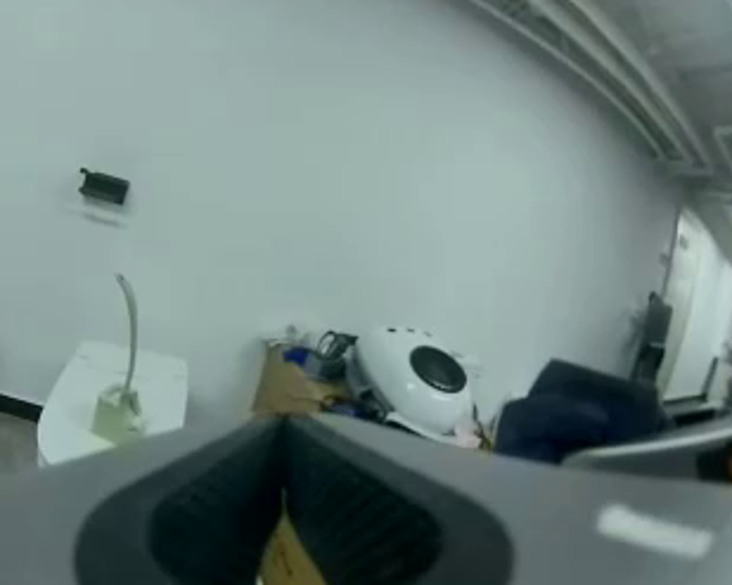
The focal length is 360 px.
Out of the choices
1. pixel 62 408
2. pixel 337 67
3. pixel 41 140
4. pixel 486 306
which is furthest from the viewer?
pixel 486 306

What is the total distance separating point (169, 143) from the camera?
114.3cm

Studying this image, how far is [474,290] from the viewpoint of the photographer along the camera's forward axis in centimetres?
205.7

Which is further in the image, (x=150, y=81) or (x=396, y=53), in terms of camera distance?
(x=396, y=53)

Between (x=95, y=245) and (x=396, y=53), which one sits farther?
(x=396, y=53)

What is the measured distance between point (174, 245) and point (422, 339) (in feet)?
3.236

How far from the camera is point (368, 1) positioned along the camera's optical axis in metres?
1.401

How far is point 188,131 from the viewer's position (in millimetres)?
1166

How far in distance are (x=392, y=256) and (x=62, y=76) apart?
1.642m

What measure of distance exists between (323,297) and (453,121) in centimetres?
112.7

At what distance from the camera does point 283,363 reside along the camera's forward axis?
1260 millimetres

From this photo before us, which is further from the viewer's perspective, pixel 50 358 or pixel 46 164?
pixel 50 358

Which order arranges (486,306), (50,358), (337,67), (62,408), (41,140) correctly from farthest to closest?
(486,306), (337,67), (50,358), (41,140), (62,408)

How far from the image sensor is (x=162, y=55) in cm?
103.9

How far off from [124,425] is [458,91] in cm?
204.1

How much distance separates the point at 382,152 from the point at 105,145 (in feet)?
3.954

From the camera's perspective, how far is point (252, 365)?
4.988 ft

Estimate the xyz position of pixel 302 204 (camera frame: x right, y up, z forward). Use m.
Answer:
(-0.261, 0.368, 1.450)

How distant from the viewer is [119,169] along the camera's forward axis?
42.43 inches

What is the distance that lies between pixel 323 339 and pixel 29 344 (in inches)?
48.00

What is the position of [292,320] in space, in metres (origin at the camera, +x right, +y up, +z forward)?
(-0.317, -0.130, 1.550)

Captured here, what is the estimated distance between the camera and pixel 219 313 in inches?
54.97

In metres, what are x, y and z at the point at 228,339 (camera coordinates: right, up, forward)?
(-0.573, -0.215, 1.442)
